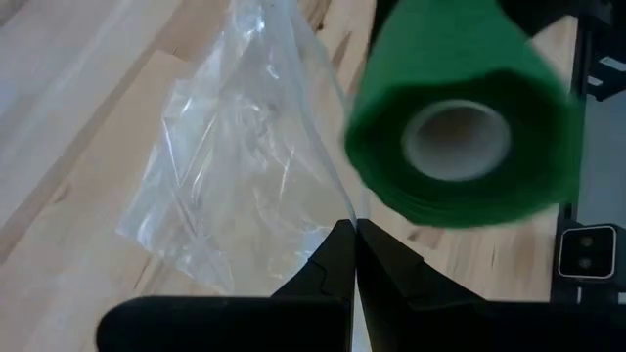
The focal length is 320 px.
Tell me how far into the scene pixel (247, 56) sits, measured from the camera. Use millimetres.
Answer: Approx. 301 mm
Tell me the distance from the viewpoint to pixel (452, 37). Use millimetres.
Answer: Approx. 67 mm
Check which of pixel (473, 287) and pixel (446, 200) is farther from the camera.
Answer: Pixel (473, 287)
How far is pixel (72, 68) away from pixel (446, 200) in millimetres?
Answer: Approx. 321 mm
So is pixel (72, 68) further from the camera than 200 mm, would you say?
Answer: Yes
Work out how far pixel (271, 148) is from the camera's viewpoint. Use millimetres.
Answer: Approx. 277 mm
